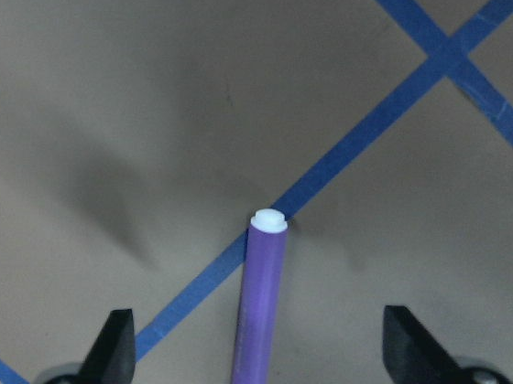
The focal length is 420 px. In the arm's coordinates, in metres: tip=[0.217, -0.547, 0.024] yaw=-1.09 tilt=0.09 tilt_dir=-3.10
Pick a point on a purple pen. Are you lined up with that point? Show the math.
Purple pen: at (268, 228)
Where the gripper would land: (254, 292)
Error right in the image ≈ 0.006 m
Error up in the image ≈ 0.029 m
Image right, in the arm's axes = (cos(yaw), sin(yaw)) = (cos(-1.09), sin(-1.09)) = (0.462, -0.887)
Image up, in the arm's axes = (-sin(yaw), cos(yaw)) = (0.887, 0.462)
Move = error right × image right + error up × image up = 0.006 × (0.462, -0.887) + 0.029 × (0.887, 0.462) = (0.028, 0.008) m
Goal = tip + move = (0.217, -0.547) + (0.028, 0.008) = (0.245, -0.539) m
Length of the move = √(0.028² + 0.008²) = 0.029 m
Lined up (within 0.02 m)? 0.029 ≥ 0.02, so no
